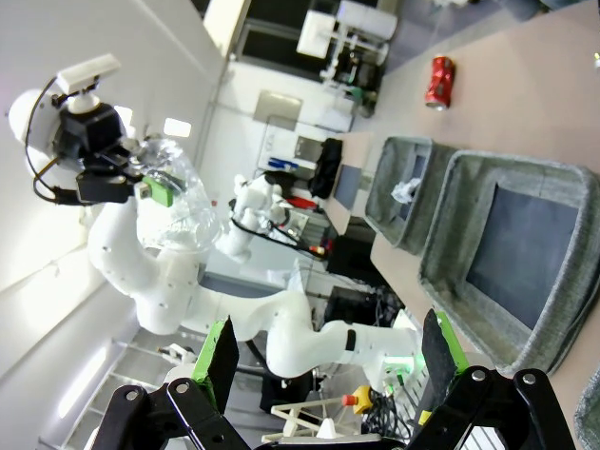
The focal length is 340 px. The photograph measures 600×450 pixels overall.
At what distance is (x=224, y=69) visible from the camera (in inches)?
202.85

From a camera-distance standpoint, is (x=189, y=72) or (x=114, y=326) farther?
(x=189, y=72)

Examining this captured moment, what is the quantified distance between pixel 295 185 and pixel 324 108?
4.279ft

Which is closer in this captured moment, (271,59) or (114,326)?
(114,326)

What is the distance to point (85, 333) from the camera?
101.93 inches

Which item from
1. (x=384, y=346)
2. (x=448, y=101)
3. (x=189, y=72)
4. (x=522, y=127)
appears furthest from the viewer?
(x=189, y=72)

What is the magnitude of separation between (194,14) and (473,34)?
302.3 cm

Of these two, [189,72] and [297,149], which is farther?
[297,149]

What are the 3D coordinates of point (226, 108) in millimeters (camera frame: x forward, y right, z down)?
(5295, -1164, -1852)

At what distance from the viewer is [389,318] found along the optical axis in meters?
2.56

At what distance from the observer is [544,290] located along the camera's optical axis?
0.34 metres

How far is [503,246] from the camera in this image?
44.2cm

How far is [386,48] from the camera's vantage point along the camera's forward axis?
441.1 cm

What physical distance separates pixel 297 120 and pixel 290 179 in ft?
3.12

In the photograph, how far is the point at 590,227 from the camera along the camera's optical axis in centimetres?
24.0

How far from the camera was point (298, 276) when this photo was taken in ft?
8.13

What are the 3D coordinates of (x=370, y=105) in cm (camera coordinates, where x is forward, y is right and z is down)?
(459.6, 97.3, -166.2)

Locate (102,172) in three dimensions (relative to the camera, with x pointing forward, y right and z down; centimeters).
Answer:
(33.8, -21.6, -5.8)

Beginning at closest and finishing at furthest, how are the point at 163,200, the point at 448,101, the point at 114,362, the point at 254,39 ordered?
the point at 163,200
the point at 448,101
the point at 114,362
the point at 254,39

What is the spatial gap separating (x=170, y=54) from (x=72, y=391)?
3.41 m

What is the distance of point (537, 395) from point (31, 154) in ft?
1.60

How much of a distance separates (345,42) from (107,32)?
11.168ft

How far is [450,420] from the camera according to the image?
76mm
